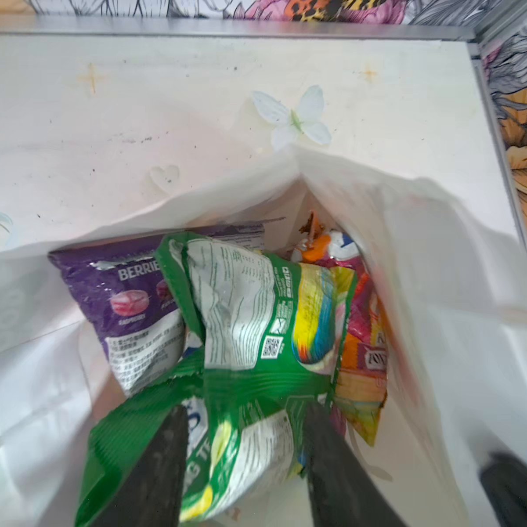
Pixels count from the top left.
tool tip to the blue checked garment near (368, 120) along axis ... No blue checked garment in view.
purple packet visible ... Yes.
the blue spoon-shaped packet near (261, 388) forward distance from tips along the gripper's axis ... Blue spoon-shaped packet not visible.
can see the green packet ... Yes.
